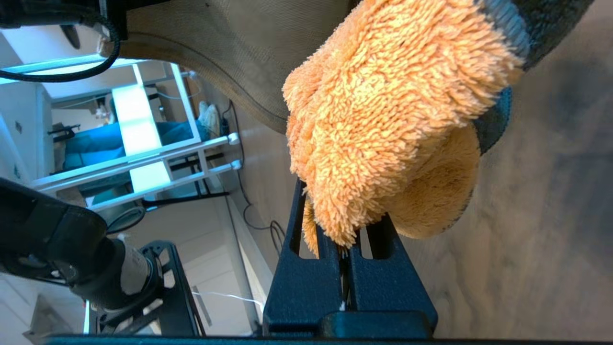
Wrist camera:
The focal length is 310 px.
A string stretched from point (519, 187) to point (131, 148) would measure 145.1 centimetres.
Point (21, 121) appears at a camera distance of 121.4 centimetres.
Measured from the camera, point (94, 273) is 39.5 centimetres away.
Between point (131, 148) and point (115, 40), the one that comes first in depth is point (115, 40).
